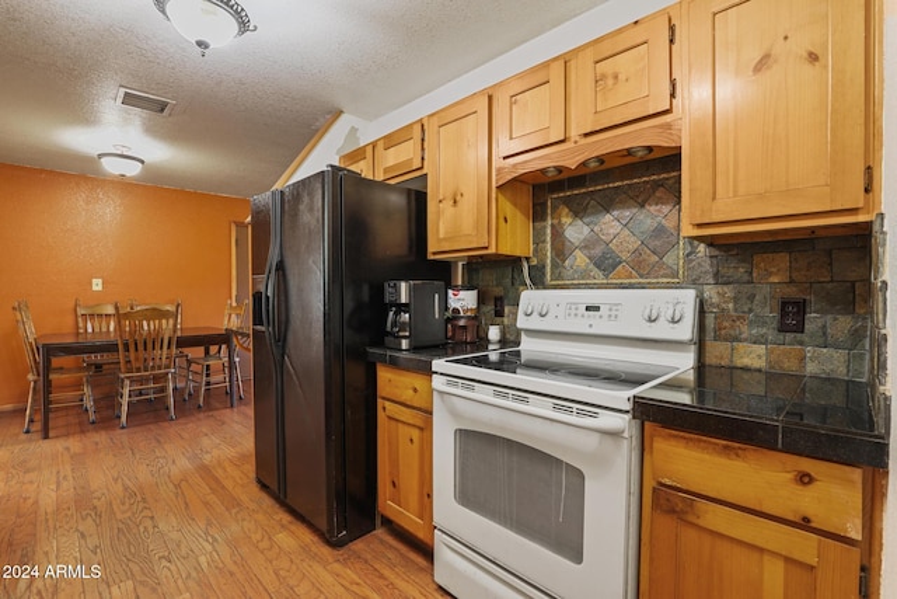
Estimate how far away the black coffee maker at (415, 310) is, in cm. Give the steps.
Edge pixels: (415, 280), (415, 349)
True size ≈ 32.0 cm
Apparent size = 349 - 280 = 69 px
Focal length ≈ 430 px
Distance from the camera = focal length × true size / apparent size = 430 × 32.0 / 69 = 199.4 cm
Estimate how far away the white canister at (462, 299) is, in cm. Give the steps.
Edge pixels: (446, 301), (478, 301)
True size ≈ 16.4 cm
Apparent size = 478 - 446 = 32 px
Distance from the camera = focal length × true size / apparent size = 430 × 16.4 / 32 = 220.4 cm
